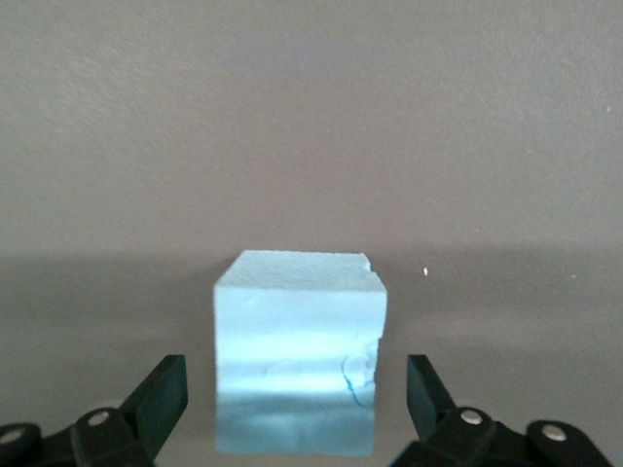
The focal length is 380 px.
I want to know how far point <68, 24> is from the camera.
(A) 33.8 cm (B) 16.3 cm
B
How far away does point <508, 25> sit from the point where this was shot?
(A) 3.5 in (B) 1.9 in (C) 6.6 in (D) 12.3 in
C
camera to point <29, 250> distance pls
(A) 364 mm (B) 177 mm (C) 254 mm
B
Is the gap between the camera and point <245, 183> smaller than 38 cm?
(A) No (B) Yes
B
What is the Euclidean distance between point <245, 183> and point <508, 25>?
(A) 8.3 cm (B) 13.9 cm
B
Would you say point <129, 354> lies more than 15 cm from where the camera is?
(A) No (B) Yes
B
